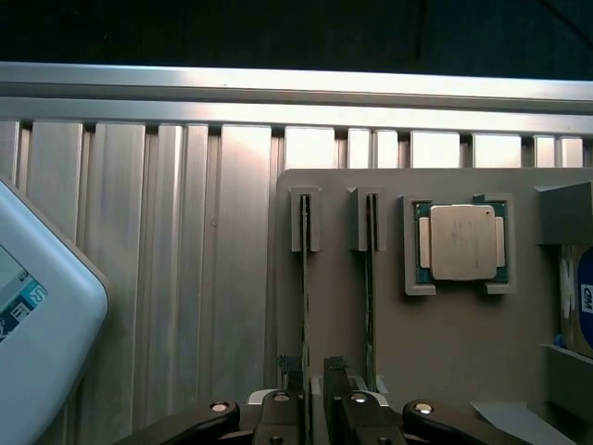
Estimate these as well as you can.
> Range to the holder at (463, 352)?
The camera is 21.7 cm from the holder at (463, 352).
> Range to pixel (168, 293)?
The camera is 22.5 cm from pixel (168, 293).
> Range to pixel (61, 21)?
The camera is 107.4 cm from pixel (61, 21).
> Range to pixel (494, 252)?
The camera is 20.6 cm from pixel (494, 252).
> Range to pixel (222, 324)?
The camera is 22.3 cm from pixel (222, 324).
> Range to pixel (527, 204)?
The camera is 22.3 cm from pixel (527, 204).
